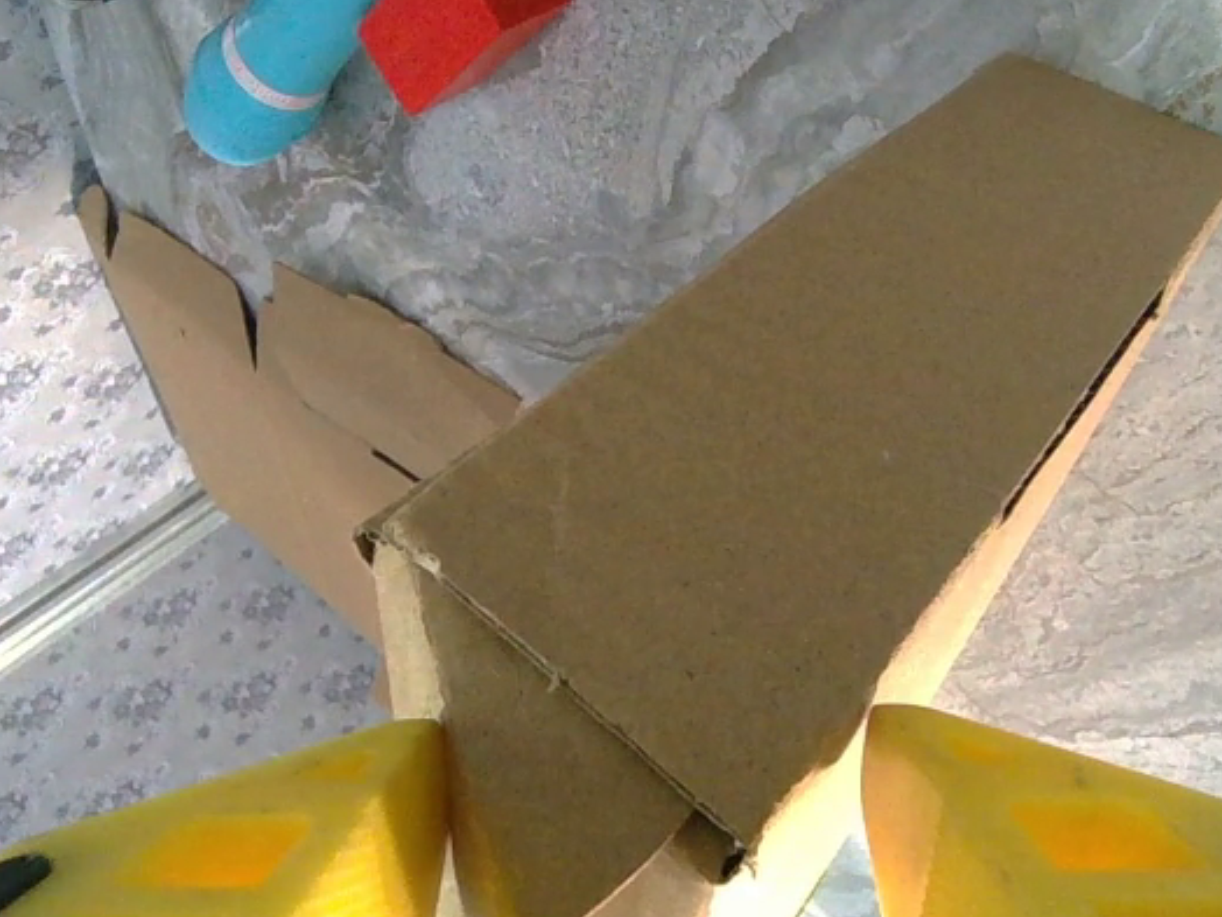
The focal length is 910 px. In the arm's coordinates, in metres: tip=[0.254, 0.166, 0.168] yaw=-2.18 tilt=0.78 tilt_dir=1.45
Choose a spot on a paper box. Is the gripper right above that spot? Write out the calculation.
Paper box: pixel (747, 537)
Spot straight below the gripper: (659, 756)
Gap right in the image ≈ -0.005 m (measured parallel to the ground, though from here the point appears right of the landing spot)
Gap up in the image ≈ 0.010 m
Image right, in the arm's axes = (cos(yaw), sin(yaw)) = (cos(-2.18), sin(-2.18)) = (-0.572, -0.820)
Image up, in the arm's axes = (-sin(yaw), cos(yaw)) = (0.820, -0.572)
Move = gap right × image right + gap up × image up = -0.005 × (-0.572, -0.820) + 0.010 × (0.820, -0.572) = (0.011, -0.002) m
Target = tip + move = (0.254, 0.166) + (0.011, -0.002) = (0.265, 0.164) m
Length of the move = √(0.011² + (-0.002)²) = 0.011 m
Lined up (within 0.02 m)? 0.011 < 0.02, so yes
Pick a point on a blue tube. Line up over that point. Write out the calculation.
Blue tube: pixel (264, 71)
Spot straight below the gripper: (659, 756)
Gap right in the image ≈ -0.260 m
Gap up in the image ≈ -0.036 m (measured parallel to the ground, though from here the point appears above the landing spot)
Image right, in the arm's axes = (cos(yaw), sin(yaw)) = (cos(-2.18), sin(-2.18)) = (-0.572, -0.820)
Image up, in the arm's axes = (-sin(yaw), cos(yaw)) = (0.820, -0.572)
Move = gap right × image right + gap up × image up = -0.260 × (-0.572, -0.820) + (-0.036) × (0.820, -0.572) = (0.119, 0.234) m
Target = tip + move = (0.254, 0.166) + (0.119, 0.234) = (0.373, 0.400) m
Length of the move = √(0.119² + 0.234²) = 0.263 m
Lined up before moving (within 0.02 m)? 0.263 ≥ 0.02, so no
